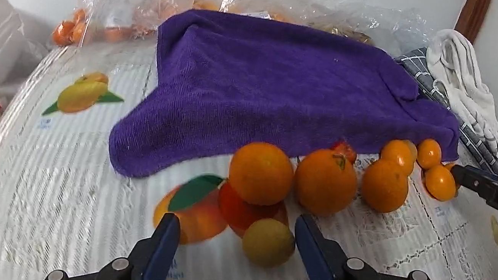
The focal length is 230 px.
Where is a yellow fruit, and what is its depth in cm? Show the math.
Location: (267, 242)
Endpoints: (250, 261), (286, 225)
Apparent span = √((286 − 250)² + (261 − 225)²) = 51 px
Actual span ≈ 2.5 cm
Distance from the camera = focal length × actual span ÷ apparent span = 230 × 2.5 ÷ 51 = 11.3 cm
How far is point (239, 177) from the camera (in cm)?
13.2
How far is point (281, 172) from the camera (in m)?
0.131
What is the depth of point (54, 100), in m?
0.176
